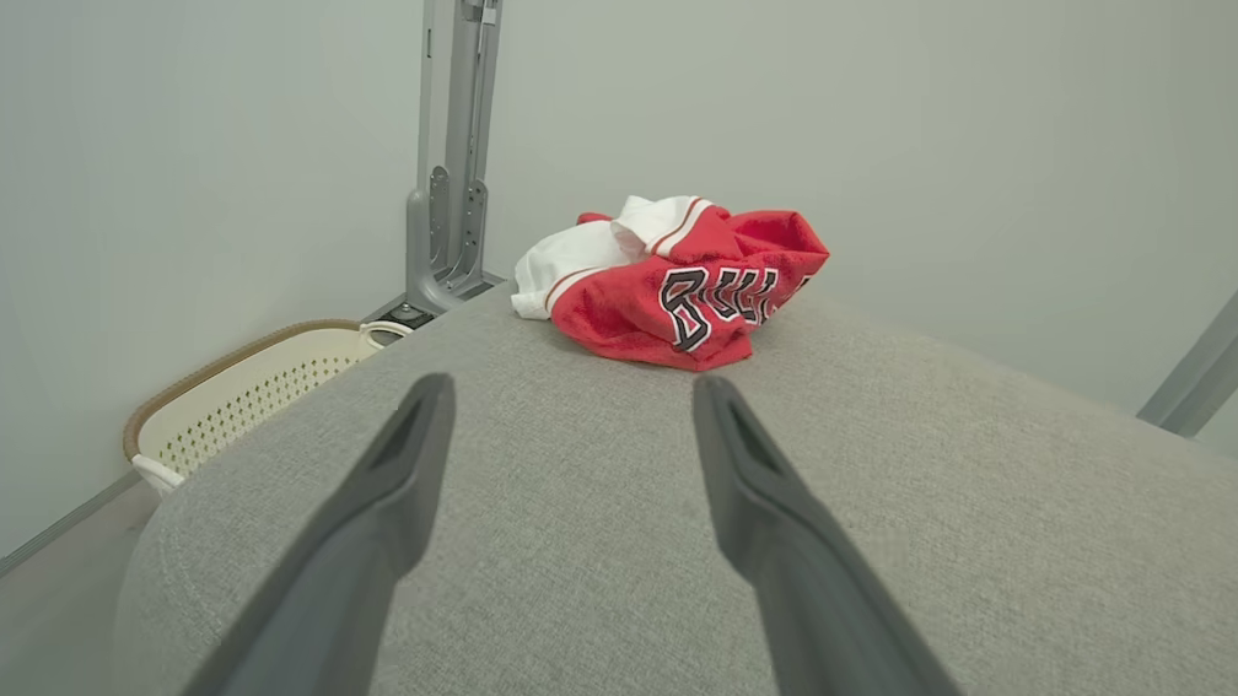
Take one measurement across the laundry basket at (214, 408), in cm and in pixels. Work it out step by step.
True size ≈ 27.2 cm
Edges: (131, 463), (348, 320)
Size in pixels = √((348 - 131)² + (463 - 320)²) = 260 px
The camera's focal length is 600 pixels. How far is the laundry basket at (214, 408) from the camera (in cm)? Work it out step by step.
Depth = focal length · true size / size in pixels = 600 · 27.2 / 260 = 62.8 cm
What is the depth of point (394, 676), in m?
0.199
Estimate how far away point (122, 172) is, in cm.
46.0
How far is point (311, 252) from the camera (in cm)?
67.4
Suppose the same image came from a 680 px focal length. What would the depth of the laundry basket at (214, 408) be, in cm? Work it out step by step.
Depth = focal length · true size / size in pixels = 680 · 27.2 / 260 = 71.1 cm
